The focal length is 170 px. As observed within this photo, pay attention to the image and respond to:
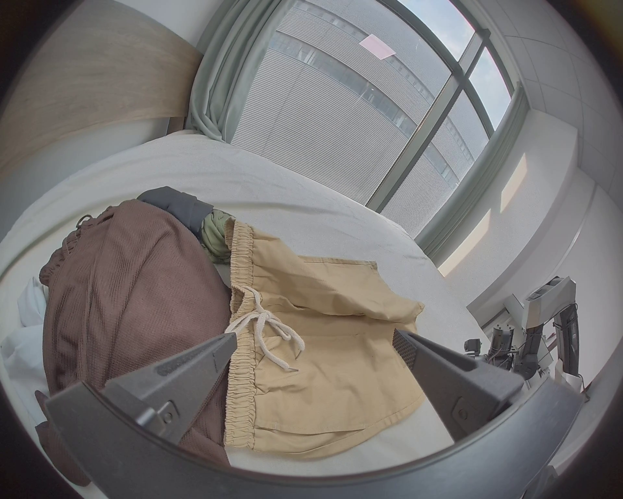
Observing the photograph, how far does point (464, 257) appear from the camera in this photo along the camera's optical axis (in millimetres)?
1524

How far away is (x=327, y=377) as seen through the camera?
0.675 feet

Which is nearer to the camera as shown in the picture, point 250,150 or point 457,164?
point 250,150

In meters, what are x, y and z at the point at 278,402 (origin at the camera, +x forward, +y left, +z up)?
(0.145, 0.036, -0.170)

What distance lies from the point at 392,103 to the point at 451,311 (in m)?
1.466

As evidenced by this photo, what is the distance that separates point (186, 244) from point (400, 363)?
1.404ft

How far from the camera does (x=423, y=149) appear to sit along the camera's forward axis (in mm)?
1120

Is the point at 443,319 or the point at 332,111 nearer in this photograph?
the point at 443,319

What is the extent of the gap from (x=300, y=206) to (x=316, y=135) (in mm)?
807

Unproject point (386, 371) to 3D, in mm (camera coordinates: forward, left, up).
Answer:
(242, -133, -214)

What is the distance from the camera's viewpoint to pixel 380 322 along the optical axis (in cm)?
31.9

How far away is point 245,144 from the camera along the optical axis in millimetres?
993

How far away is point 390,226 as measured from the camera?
1.267 m

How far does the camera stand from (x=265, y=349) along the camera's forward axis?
0.572 ft

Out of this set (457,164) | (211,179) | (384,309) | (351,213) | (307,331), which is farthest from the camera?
(457,164)

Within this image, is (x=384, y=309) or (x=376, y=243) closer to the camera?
(x=384, y=309)

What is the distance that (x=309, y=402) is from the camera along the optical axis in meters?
0.165

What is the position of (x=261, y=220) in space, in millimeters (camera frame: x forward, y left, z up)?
(418, 129, 74)

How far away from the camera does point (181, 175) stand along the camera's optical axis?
0.383 metres

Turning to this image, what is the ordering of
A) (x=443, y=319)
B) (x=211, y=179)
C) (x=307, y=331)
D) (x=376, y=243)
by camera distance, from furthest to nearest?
(x=376, y=243), (x=443, y=319), (x=211, y=179), (x=307, y=331)

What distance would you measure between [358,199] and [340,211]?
0.777 m

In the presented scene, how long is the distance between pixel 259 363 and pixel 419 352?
0.173 meters

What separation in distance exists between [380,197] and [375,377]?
146.5 centimetres
